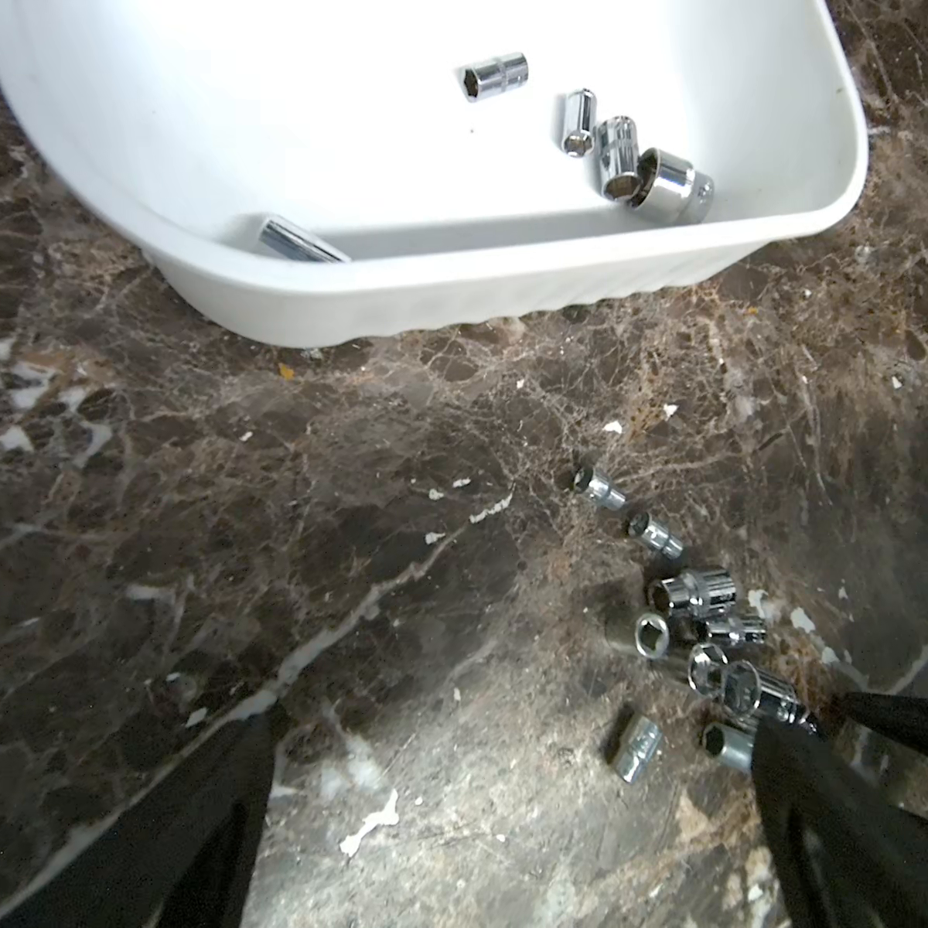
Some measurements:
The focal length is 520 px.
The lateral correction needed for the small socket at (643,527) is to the right.
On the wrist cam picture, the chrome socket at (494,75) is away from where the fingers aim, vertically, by 118 mm up.
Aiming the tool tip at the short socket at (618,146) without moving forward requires 38 mm to the right and 96 mm up.
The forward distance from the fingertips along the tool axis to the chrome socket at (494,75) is 175 mm.
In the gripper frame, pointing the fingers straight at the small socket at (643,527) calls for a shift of 45 mm to the right and 22 mm down.
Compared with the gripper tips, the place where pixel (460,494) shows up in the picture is higher.
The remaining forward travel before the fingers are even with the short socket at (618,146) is 169 mm.
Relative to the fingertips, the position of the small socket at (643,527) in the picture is higher.
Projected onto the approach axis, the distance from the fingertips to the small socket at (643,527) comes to 98 mm.
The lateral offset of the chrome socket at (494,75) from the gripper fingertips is 10 mm to the left.
